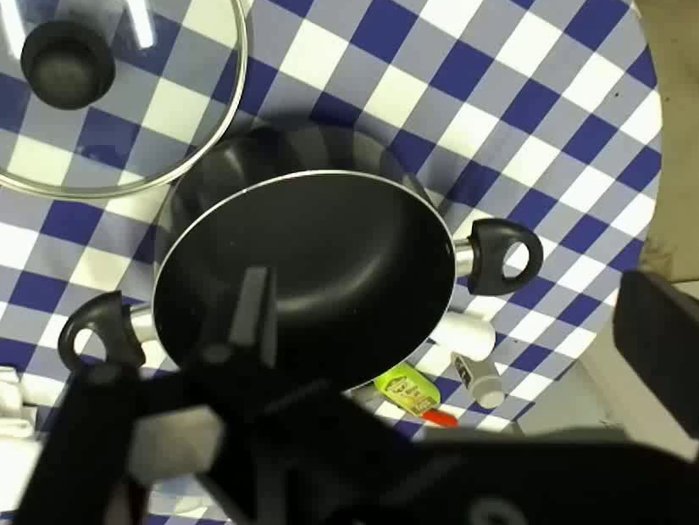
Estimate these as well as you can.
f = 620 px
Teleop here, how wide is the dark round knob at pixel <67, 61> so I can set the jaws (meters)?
roughly 0.056 meters
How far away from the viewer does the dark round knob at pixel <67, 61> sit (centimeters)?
The camera is 39.7 centimeters from the dark round knob at pixel <67, 61>.
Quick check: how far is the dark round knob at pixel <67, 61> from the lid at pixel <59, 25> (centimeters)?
That's roughly 3.3 centimeters.
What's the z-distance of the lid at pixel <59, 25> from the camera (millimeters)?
About 413 millimeters.
